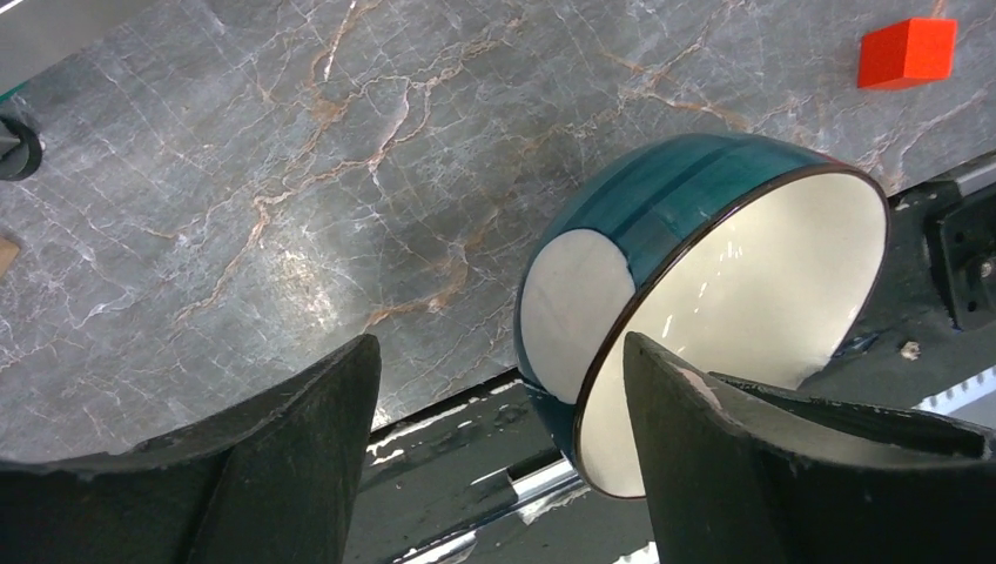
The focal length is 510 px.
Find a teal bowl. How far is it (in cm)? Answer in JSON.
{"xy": [762, 237], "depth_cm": 15.3}
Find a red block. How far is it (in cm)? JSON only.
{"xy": [907, 52], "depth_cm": 22.5}
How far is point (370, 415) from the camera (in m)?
0.138
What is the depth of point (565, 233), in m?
0.131
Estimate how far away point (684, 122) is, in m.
0.236
